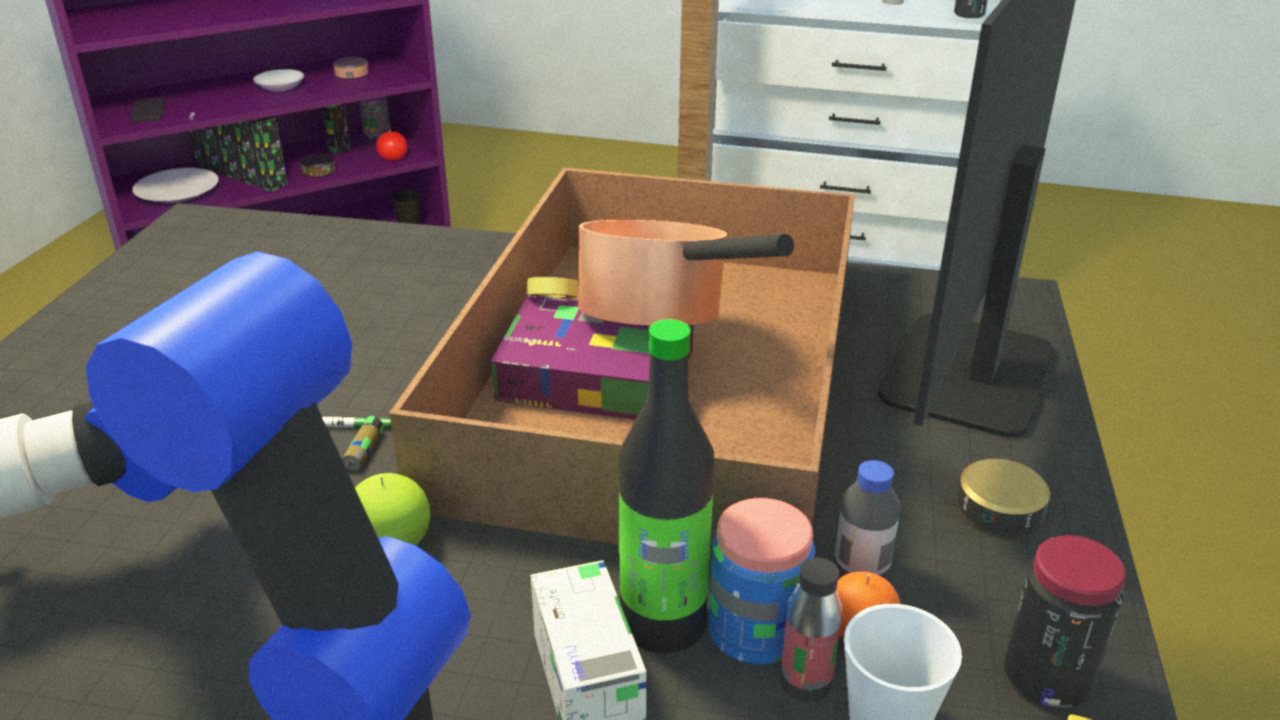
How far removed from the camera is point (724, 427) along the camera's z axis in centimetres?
121.8

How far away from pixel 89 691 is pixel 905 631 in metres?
0.67

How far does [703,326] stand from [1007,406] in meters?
0.38

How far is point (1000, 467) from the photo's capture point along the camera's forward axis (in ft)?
3.64

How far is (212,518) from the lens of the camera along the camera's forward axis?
1091mm

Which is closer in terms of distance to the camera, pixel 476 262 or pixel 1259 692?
pixel 476 262

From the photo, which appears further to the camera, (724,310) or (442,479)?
(724,310)

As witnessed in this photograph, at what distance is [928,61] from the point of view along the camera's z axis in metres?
2.65

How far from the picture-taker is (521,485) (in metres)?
1.05

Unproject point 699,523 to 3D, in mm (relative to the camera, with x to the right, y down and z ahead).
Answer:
(47, 130, 882)

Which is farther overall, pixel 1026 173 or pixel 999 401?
pixel 999 401

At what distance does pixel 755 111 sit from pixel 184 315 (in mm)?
2467

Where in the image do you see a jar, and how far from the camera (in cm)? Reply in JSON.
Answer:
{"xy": [756, 577], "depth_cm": 88.0}

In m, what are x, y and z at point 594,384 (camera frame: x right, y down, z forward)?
(-0.050, 0.027, 1.213)

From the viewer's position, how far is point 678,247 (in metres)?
1.20

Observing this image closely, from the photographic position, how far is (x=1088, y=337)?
304.1 cm

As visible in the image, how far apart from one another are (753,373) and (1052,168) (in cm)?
298.6

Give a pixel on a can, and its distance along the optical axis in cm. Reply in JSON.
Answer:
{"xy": [1003, 497], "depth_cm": 106.9}

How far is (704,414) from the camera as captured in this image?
4.063 ft
